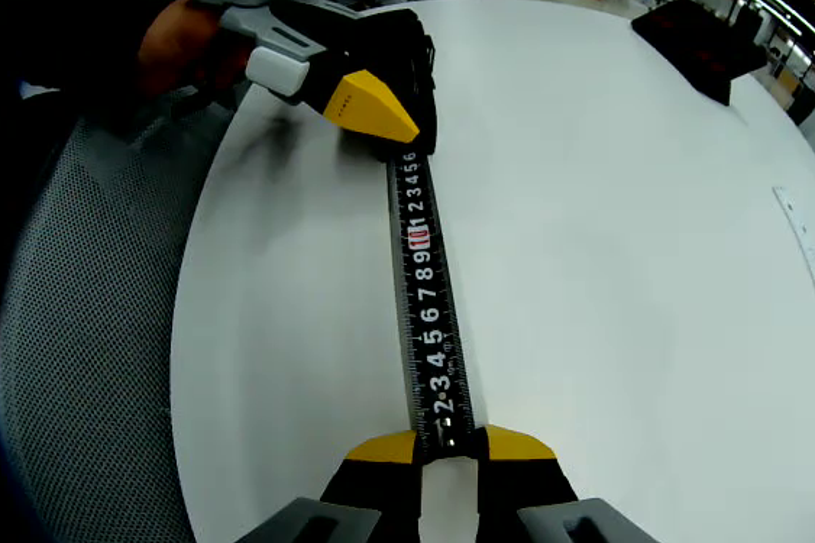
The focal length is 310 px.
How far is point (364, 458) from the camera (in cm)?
8.0
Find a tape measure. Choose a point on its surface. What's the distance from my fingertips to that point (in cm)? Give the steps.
Where the fingertips would meet: at (458, 416), depth ≈ 12.5 cm
Tape measure: at (433, 351), depth ≈ 11.8 cm
Forward = object depth − fingertip depth = 11.8 − 12.5 = -0.7 cm
Right of the fingertips ≈ -1.0 cm
Down from the fingertips ≈ -3.2 cm
Distance = √(forward² + right² + down²) = √((-0.7)² + (-1.0)² + (-3.2)²) = 3.4 cm
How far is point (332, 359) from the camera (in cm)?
13.8
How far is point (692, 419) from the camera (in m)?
0.122
